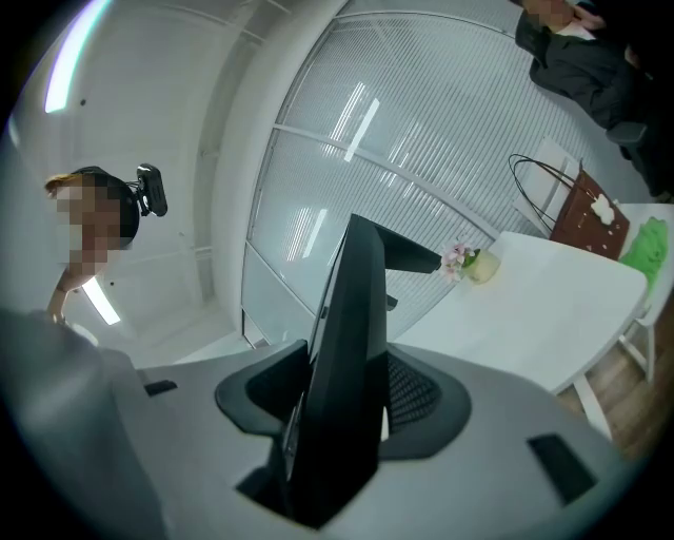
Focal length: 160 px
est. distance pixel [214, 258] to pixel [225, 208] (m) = 1.07
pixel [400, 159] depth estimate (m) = 0.62
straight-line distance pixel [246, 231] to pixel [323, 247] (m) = 0.90
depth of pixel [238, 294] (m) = 1.83
